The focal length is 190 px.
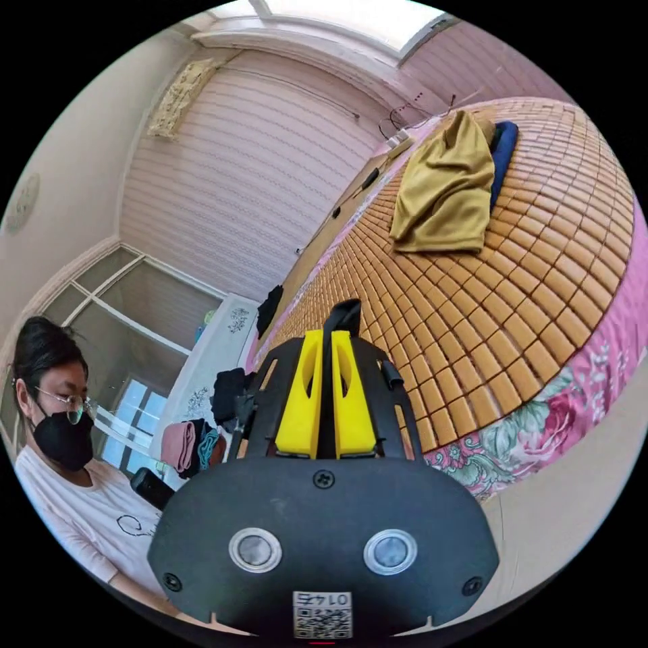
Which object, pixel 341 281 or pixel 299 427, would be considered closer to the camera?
pixel 299 427

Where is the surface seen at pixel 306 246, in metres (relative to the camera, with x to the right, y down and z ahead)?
(-0.167, -0.798, 1.697)

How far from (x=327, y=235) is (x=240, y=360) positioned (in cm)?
125.1

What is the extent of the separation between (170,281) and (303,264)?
72.12 inches

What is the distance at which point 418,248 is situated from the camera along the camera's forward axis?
28.2cm

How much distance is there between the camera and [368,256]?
19.10 inches

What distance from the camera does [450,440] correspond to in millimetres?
144

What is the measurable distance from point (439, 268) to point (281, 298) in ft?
4.931

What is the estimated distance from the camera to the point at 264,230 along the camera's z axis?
168.5 cm

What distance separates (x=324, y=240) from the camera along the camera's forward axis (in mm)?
1117

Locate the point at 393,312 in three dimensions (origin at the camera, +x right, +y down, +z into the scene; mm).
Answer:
(116, -30, 304)

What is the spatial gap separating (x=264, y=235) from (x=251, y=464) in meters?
2.037

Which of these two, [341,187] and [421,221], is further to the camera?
[341,187]

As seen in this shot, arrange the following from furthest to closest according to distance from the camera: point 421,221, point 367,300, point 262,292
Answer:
point 262,292, point 367,300, point 421,221

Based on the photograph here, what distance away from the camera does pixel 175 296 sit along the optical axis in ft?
6.536

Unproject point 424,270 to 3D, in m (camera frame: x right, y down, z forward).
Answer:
(0.162, -0.098, 0.274)

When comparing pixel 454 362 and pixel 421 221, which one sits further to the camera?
pixel 421 221

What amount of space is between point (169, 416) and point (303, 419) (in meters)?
1.523

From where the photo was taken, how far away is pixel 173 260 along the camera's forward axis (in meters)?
1.801

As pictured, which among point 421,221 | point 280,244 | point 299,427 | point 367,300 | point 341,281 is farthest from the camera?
point 280,244

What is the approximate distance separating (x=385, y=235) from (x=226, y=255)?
1960 millimetres

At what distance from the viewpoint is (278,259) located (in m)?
1.899

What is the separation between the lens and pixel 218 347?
1.553 m
